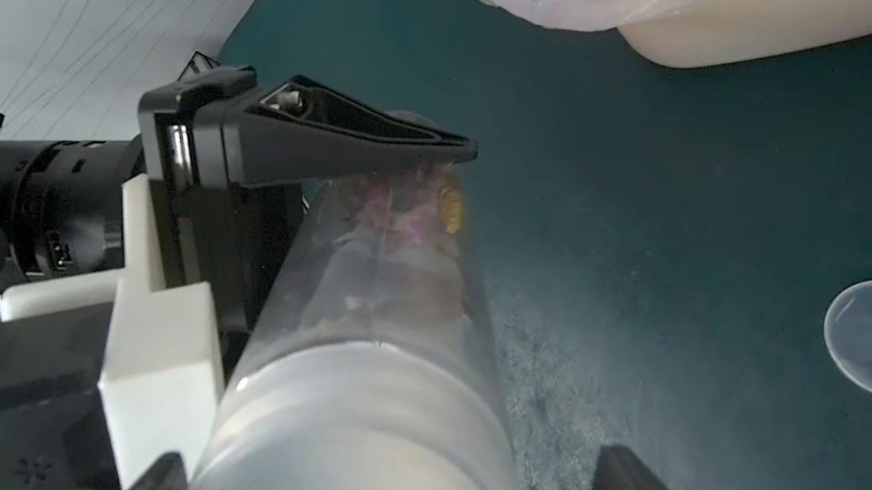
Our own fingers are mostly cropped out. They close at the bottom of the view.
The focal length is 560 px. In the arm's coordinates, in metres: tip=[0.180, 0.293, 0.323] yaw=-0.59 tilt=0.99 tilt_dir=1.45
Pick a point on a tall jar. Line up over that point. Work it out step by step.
Tall jar: pixel (371, 301)
Spot straight below the gripper: (391, 484)
Error right in the image ≈ -0.001 m
Error up in the image ≈ 0.029 m
Image right, in the arm's axes = (cos(yaw), sin(yaw)) = (cos(-0.59), sin(-0.59)) = (0.831, -0.556)
Image up, in the arm's axes = (-sin(yaw), cos(yaw)) = (0.556, 0.831)
Move = error right × image right + error up × image up = -0.001 × (0.831, -0.556) + 0.029 × (0.556, 0.831) = (0.015, 0.025) m
Goal = tip + move = (0.180, 0.293) + (0.015, 0.025) = (0.195, 0.318) m
Distance to move = √(0.015² + 0.025²) = 0.029 m
Lined up before moving (within 0.02 m)? 0.029 ≥ 0.02, so no
